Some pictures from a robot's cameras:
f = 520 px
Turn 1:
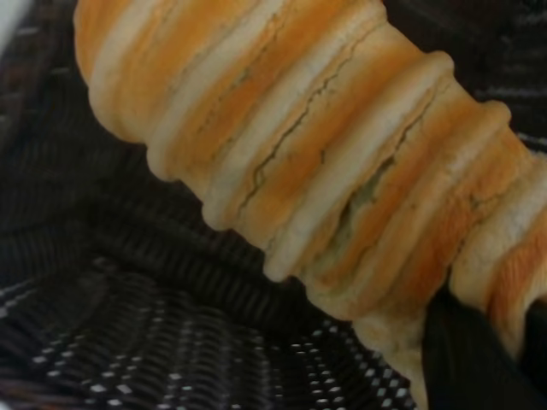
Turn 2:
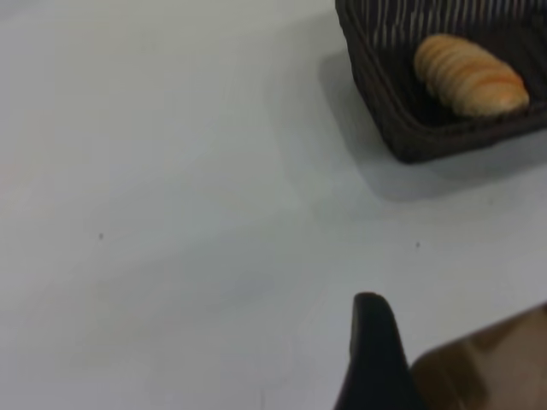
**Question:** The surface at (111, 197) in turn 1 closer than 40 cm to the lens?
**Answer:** Yes.

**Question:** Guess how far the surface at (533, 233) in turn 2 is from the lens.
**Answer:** 49.9 cm.

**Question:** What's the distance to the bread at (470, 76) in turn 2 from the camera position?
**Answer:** 46.5 cm.

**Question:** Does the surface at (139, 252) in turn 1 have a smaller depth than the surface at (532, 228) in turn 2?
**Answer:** Yes.

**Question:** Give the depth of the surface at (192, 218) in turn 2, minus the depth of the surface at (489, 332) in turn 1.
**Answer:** 40.2 cm.

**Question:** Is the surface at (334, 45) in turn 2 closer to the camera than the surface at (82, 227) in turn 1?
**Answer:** No.

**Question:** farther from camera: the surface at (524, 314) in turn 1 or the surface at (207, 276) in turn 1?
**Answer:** The surface at (207, 276) in turn 1.

